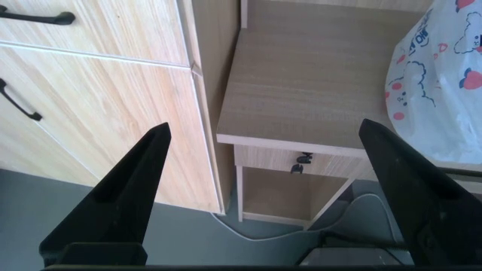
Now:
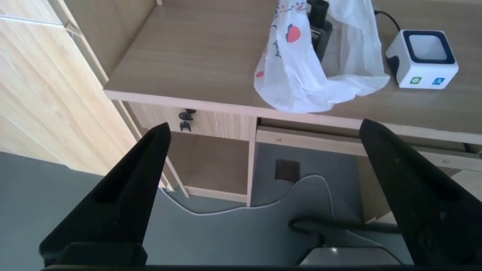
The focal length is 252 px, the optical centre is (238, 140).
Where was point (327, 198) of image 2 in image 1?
[385, 219]
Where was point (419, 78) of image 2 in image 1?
out of view
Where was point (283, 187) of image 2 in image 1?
[339, 208]
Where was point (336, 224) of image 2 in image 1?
[399, 248]
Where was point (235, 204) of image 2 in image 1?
[291, 228]
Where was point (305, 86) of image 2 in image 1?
out of view
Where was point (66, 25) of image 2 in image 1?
[192, 67]
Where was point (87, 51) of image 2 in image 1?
[200, 91]
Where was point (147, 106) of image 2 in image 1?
[255, 148]
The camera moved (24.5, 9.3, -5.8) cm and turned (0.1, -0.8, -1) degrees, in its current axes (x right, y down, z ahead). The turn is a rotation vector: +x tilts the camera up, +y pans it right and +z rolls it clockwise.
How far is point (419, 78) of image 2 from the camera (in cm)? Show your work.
Match in image 1: out of view, so can't triangulate
Depth ~ 49.7 cm
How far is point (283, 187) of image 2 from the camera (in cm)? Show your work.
Match in image 1: (339, 208)
Lens distortion: small
Corrected for the turn = (339, 208) rotated by (-0.1, 0.8, 1) degrees = (342, 211)
Shift in x = 342 - 283 = 59 px
Pixels from centre = 342 - 238 = 104 px
Depth = (focal length * move right - pixels from centre * move ahead) / shift = (252 * 24.5 - 104 * (-5.8)) / 59 = (6174 - (-603.2)) / 59 = 6777.2 / 59 = 114.9 cm
